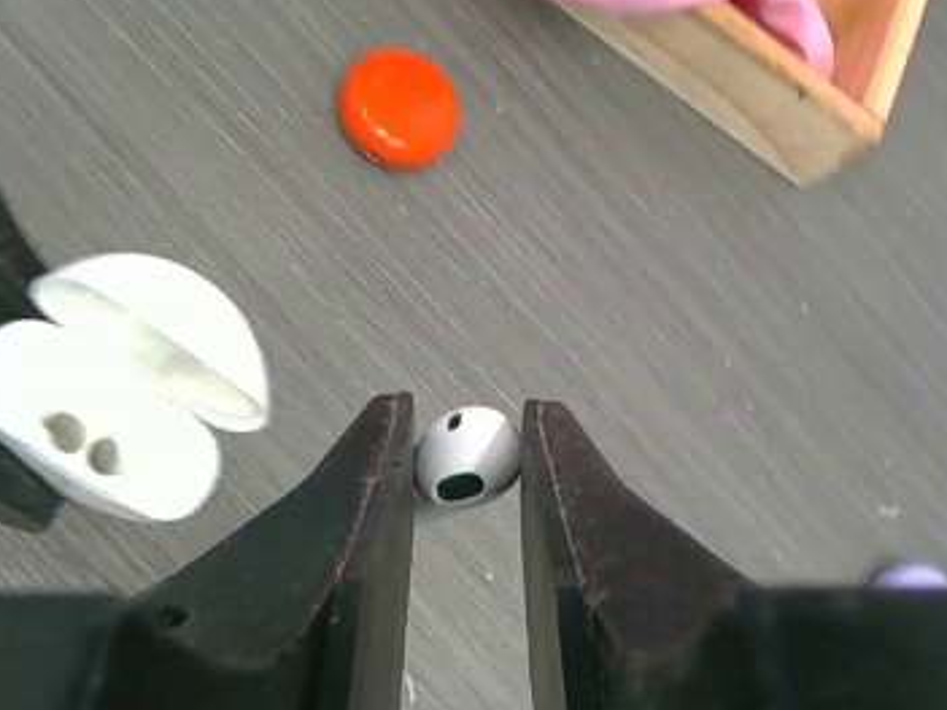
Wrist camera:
What depth does the camera see the red-orange cap located at (397, 93) at? Use cm. Roughly is fine.

42

How much is the width of the red-orange cap located at (397, 93)? Use cm. Roughly is fine.

5

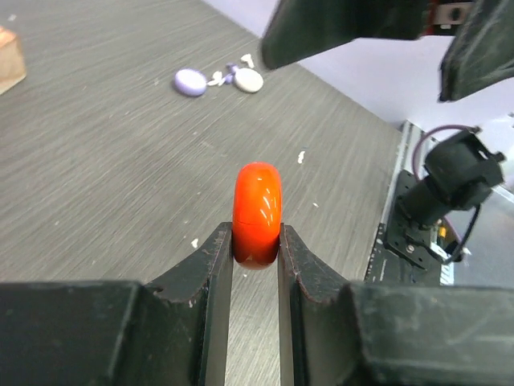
What depth does the camera see the tiny red-orange earbud located at (258, 195) at? Use cm. Roughly is fine.

13

How much is the width of the tiny red-orange earbud located at (258, 195)? Use cm. Roughly is fine.

2

